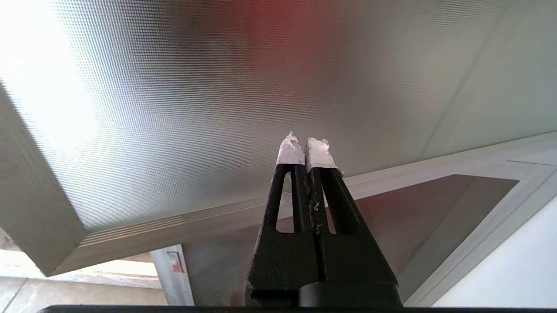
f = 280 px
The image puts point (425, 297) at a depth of 67.6 cm.
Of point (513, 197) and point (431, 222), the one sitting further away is point (431, 222).
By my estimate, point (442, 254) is 56.4 cm from the camera.
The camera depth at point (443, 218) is 48.5 cm.
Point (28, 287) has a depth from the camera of 102.9 cm.
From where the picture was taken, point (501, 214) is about 46.2 cm away.
